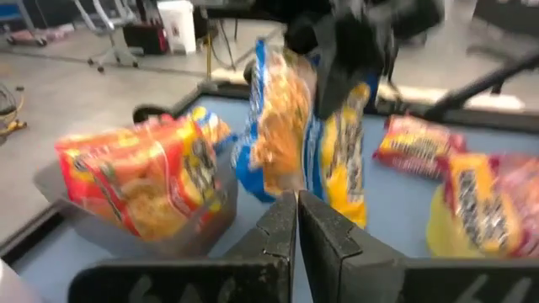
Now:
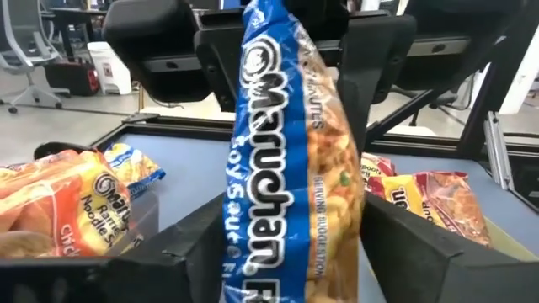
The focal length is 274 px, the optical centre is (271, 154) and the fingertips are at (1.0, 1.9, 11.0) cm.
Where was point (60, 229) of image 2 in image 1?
[170, 181]
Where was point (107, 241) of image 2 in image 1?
[201, 192]
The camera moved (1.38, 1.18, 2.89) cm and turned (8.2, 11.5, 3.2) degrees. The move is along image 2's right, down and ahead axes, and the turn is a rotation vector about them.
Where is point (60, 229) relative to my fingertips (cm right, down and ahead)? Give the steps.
Match in image 1: (170, 181)
Lens distortion: small
Corrected for the turn = (170, 181) rotated by (-8.2, -11.5, -3.2) degrees = (101, 235)
Parallax in x = 101 - 60 = 41 px
Pixels from centre = 101 - 271 = -170 px
Depth = (focal length * move right - pixels from centre * move ahead) / parallax = (274 * 1.38 - (-170) * 2.89) / 41 = (378.12 - (-491.3)) / 41 = 869.42 / 41 = 21.2 cm
Right of the camera ≈ -16.6 cm
Down from the camera ≈ 5.9 cm
From the fingertips = (right, down, depth) - fingertips = (-16.6, 5.9, 21.2) - (1.0, 1.9, 11.0) = (-17.6, 4.0, 10.2) cm
Is that point where the fingertips would close? no
